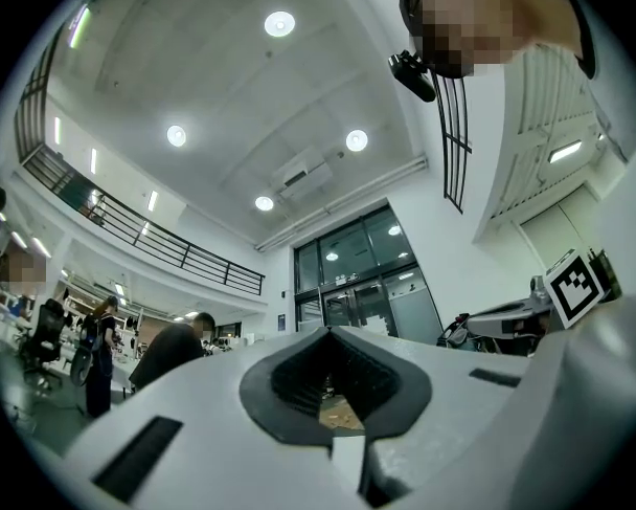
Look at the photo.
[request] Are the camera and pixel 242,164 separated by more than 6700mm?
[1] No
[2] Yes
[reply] [1]
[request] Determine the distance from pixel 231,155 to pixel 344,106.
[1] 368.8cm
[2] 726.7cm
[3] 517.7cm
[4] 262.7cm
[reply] [1]
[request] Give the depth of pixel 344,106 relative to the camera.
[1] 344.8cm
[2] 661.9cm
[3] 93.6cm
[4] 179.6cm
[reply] [1]
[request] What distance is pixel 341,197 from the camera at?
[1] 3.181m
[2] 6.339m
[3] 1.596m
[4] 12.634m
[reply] [2]
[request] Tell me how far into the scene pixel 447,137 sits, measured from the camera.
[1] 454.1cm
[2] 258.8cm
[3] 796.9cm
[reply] [2]
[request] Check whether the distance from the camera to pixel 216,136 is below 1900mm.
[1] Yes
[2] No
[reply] [2]
